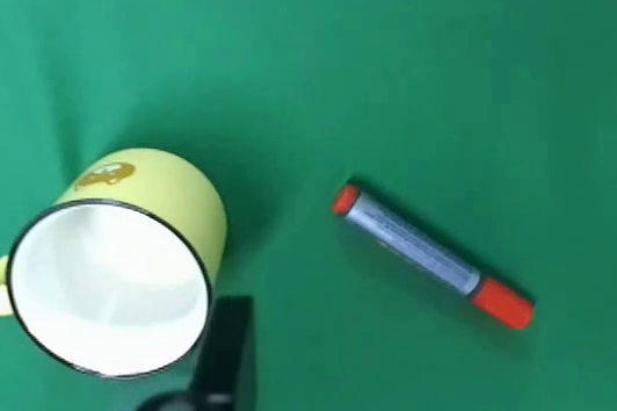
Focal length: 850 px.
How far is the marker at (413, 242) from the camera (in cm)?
48.3
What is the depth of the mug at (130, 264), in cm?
42.0
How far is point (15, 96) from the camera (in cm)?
44.5
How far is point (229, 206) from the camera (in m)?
0.465
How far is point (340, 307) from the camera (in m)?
0.489
